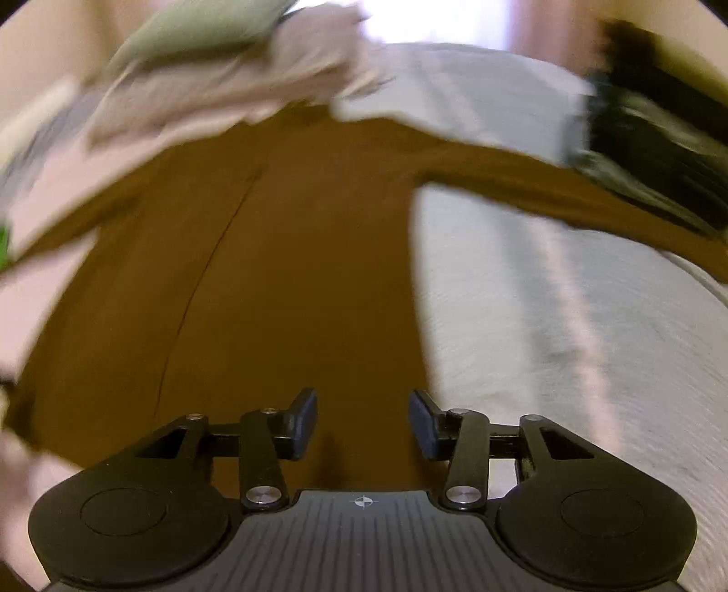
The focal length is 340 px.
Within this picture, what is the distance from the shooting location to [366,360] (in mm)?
210

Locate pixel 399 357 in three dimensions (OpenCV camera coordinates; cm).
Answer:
(2.1, 2.7, 21.1)

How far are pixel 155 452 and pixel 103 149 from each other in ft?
2.41

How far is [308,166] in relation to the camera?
34.4 cm

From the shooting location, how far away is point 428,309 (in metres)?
0.23

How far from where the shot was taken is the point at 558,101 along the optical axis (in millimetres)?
459

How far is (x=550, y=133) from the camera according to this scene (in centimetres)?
38.4

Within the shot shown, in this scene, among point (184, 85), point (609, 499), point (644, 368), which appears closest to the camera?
point (609, 499)

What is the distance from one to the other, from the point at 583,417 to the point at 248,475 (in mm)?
205

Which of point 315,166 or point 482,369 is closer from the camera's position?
point 482,369

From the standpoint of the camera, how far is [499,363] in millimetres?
207

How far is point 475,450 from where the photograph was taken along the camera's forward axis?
2.86 inches

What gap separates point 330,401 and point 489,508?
0.15 meters

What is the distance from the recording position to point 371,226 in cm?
28.1

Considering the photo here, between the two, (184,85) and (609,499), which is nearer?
(609,499)

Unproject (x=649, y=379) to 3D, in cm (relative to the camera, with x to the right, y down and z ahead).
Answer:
(21.6, 4.9, 18.6)

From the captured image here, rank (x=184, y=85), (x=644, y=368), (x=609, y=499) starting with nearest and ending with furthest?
(x=609, y=499) < (x=644, y=368) < (x=184, y=85)

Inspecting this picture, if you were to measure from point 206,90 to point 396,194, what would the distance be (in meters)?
0.52

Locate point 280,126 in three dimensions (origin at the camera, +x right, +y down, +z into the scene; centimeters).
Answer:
(-12.4, -26.8, 41.6)

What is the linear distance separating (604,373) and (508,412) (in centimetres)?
8.5

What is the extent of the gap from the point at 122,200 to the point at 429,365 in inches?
16.86

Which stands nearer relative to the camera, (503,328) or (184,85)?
(503,328)

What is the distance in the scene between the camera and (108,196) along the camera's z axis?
1.147 feet
